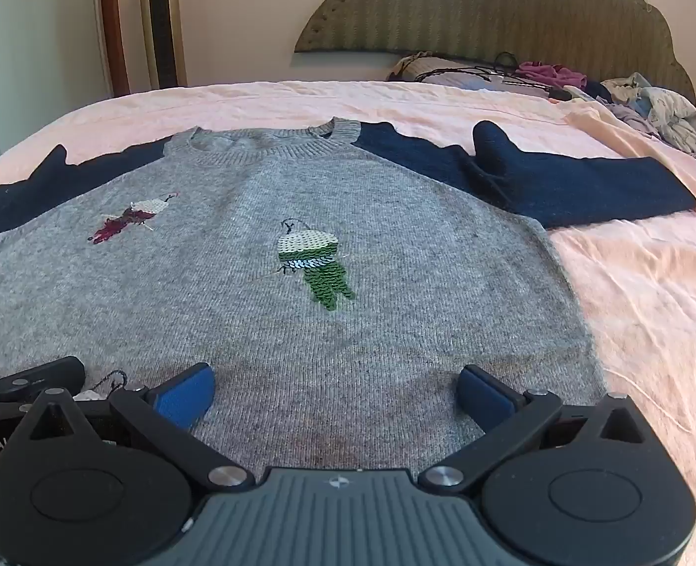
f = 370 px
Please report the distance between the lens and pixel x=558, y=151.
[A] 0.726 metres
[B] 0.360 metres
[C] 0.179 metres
B
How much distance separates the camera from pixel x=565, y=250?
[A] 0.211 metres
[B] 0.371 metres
A
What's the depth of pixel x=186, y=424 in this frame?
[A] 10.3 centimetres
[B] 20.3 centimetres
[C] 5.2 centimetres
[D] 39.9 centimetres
A
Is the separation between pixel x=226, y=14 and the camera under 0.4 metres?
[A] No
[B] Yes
A
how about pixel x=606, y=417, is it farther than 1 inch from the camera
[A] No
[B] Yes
B
